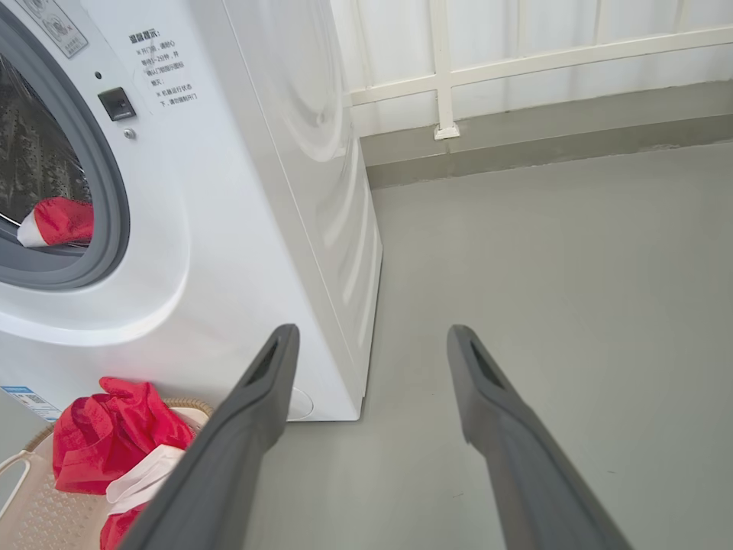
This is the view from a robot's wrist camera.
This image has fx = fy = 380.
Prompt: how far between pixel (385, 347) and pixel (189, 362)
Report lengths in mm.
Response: 307

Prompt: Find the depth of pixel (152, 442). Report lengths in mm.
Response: 469

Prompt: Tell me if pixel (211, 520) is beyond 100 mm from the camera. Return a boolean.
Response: false

